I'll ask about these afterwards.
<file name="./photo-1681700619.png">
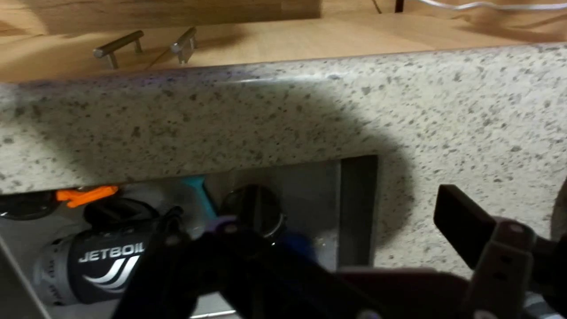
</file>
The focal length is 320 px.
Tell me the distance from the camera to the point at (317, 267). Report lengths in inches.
4 inches

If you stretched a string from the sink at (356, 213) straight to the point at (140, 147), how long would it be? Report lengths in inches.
12 inches

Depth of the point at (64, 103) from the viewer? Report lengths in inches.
10 inches

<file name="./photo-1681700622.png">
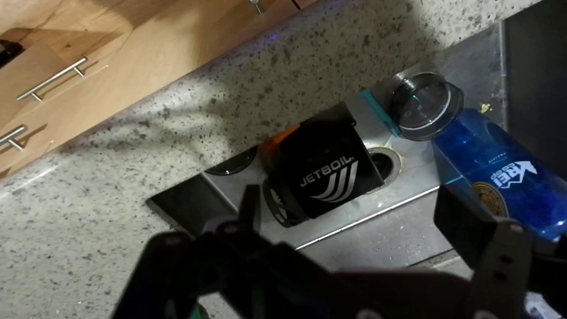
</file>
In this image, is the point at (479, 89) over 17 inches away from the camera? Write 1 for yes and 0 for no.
1

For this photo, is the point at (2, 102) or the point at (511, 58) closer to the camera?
The point at (511, 58)

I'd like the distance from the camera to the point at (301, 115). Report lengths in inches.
13 inches

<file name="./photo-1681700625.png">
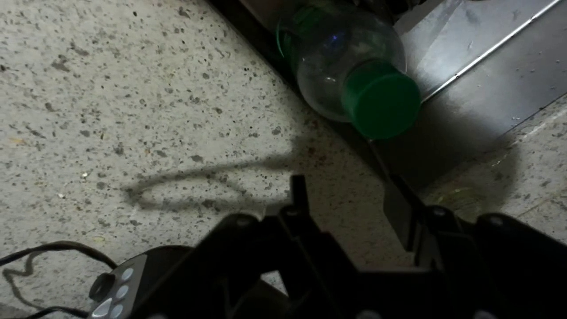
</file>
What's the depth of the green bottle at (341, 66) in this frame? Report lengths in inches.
8 inches

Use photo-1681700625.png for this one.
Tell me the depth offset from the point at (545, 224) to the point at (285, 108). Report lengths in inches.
-4 inches

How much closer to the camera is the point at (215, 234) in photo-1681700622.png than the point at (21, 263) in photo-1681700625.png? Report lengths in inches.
10 inches

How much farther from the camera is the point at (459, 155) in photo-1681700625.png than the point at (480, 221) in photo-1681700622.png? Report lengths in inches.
10 inches

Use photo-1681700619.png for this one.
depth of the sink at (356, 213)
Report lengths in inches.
18 inches

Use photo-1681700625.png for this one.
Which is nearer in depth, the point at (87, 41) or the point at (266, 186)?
The point at (87, 41)

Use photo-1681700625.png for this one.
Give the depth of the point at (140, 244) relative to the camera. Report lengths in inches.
14 inches

